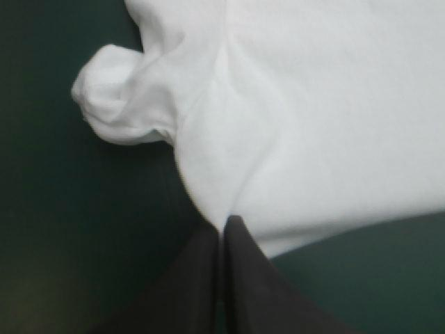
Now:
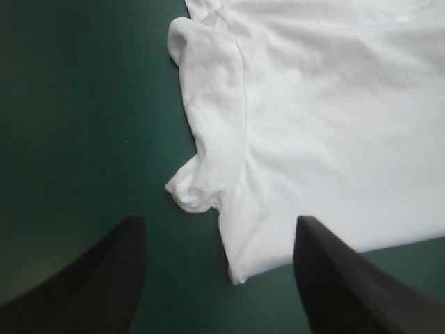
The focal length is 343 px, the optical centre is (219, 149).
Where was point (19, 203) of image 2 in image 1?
out of view
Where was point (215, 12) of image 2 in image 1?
out of view
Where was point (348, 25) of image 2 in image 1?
out of view
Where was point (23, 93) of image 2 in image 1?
out of view
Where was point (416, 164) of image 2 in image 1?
out of view
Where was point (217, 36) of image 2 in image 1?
out of view
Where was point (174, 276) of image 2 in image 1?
out of view
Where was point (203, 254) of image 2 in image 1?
out of view
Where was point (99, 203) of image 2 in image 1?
out of view
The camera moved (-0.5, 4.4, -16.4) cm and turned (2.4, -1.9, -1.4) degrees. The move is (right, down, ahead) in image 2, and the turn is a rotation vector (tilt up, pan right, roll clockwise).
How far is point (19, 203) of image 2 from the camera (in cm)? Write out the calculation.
Match in image 1: out of view, so can't triangulate
Depth by eye ≈ 30.9 cm
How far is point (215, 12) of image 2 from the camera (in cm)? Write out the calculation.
Match in image 1: out of view, so can't triangulate
Depth by eye ≈ 35.8 cm
